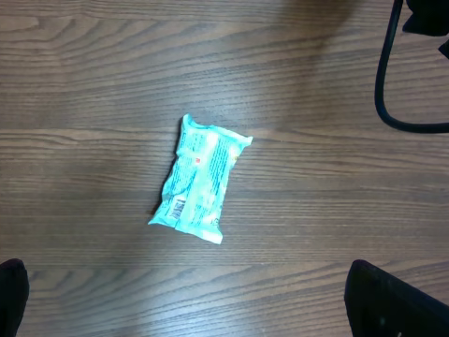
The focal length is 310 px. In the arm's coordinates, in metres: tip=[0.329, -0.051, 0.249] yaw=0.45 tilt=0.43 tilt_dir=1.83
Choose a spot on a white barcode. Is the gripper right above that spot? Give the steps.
White barcode: at (179, 205)
Spot straight below the gripper: (161, 192)
Offset right in the picture ~ 0.019 m
Offset up in the picture ~ -0.011 m
Picture right, in the arm's axes = (cos(yaw), sin(yaw)) = (cos(0.45), sin(0.45)) = (0.900, 0.435)
Picture up, in the arm's axes = (-sin(yaw), cos(yaw)) = (-0.435, 0.900)
Move = offset right * picture right + offset up * picture up = 0.019 * (0.900, 0.435) + (-0.011) * (-0.435, 0.900) = (0.022, -0.002) m
Target = tip + move = (0.329, -0.051) + (0.022, -0.002) = (0.351, -0.053) m
Length of the move = sqrt(0.022**2 + (-0.002)**2) = 0.022 m
Lined up (within 0.02 m)? 0.022 >= 0.02, so no
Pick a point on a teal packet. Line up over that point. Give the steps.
Teal packet: at (210, 148)
Spot straight below the gripper: (161, 192)
Offset right in the picture ~ 0.052 m
Offset up in the picture ~ 0.050 m
Picture right, in the arm's axes = (cos(yaw), sin(yaw)) = (cos(0.45), sin(0.45)) = (0.900, 0.435)
Picture up, in the arm's axes = (-sin(yaw), cos(yaw)) = (-0.435, 0.900)
Move = offset right * picture right + offset up * picture up = 0.052 * (0.900, 0.435) + 0.050 * (-0.435, 0.900) = (0.025, 0.068) m
Target = tip + move = (0.329, -0.051) + (0.025, 0.068) = (0.354, 0.017) m
Length of the move = sqrt(0.025**2 + 0.068**2) = 0.072 m
Lined up before the move (within 0.02 m)? 0.072 >= 0.02, so no
